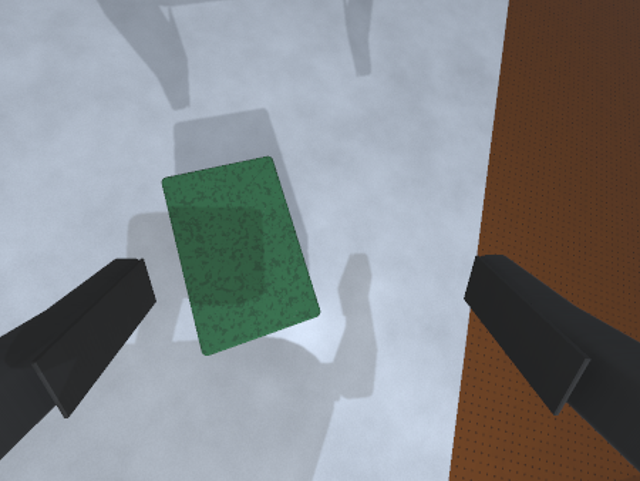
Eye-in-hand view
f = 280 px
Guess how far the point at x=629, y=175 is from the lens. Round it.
Estimated at 1.6 metres.
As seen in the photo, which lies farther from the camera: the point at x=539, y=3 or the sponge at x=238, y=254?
I think the point at x=539, y=3.
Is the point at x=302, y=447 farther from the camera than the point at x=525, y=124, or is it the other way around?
The point at x=525, y=124, I'd say.
